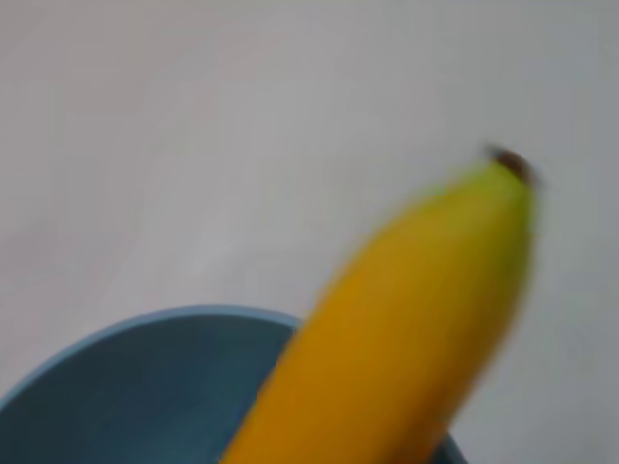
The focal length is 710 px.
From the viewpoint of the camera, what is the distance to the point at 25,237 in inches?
17.81

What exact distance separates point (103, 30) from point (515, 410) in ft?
1.466

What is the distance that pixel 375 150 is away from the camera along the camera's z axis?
0.395 metres

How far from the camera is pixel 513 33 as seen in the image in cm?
41.3

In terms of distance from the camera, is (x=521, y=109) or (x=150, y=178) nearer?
(x=521, y=109)

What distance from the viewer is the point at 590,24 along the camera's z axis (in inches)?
15.61

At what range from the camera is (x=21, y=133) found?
0.527 meters

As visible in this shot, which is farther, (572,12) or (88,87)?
(88,87)

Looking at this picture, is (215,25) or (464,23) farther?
(215,25)

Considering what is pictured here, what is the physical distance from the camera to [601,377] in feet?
0.922

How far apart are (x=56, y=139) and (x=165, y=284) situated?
18.3 cm

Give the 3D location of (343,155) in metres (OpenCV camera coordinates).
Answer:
(0.019, -0.043, 0.401)

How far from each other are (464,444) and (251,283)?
0.446 feet

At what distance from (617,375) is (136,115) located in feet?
1.135

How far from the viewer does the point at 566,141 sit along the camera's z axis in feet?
1.166

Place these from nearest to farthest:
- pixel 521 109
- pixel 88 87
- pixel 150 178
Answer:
pixel 521 109
pixel 150 178
pixel 88 87

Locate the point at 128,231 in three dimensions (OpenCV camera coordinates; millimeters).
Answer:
(-107, 0, 424)

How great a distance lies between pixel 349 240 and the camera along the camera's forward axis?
36.3 cm

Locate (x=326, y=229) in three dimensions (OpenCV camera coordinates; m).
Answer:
(0.009, -0.002, 0.373)

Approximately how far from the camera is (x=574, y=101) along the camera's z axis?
0.369m

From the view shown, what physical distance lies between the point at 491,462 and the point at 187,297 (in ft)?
0.576

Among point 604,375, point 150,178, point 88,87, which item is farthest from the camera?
point 88,87

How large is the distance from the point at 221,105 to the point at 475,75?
0.163 meters
